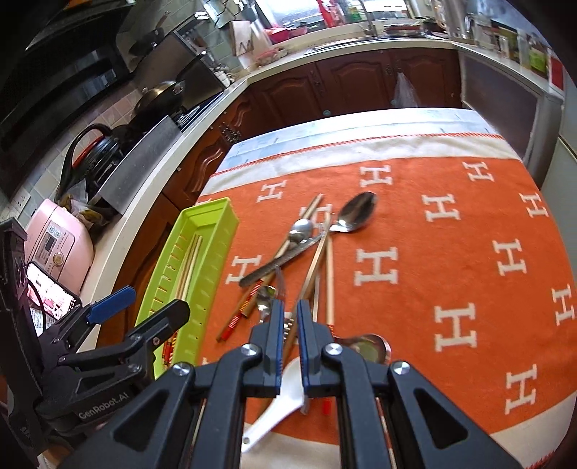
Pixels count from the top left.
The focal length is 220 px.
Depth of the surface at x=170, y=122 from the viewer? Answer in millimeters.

533 mm

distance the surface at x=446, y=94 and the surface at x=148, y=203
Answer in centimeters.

133.6 cm

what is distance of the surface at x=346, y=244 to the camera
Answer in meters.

0.257 m

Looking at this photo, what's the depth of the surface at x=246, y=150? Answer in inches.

20.4 in

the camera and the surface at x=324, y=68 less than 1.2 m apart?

Yes

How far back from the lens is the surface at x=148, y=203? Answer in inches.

16.7 in

